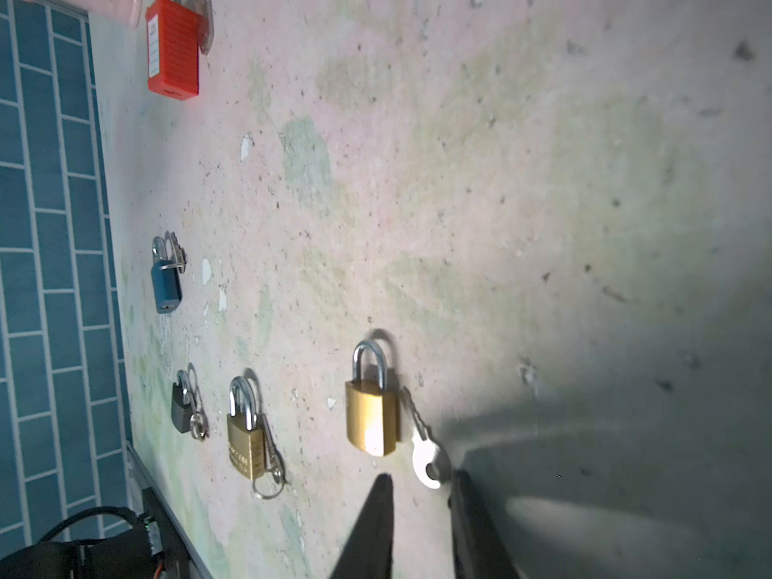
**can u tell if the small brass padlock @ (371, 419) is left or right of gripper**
Left

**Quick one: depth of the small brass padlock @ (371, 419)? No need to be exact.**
About 108 mm

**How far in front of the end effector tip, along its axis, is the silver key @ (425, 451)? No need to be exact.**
About 11 mm

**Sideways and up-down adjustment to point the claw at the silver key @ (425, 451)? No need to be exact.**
Right: 4 mm; up: 1 mm

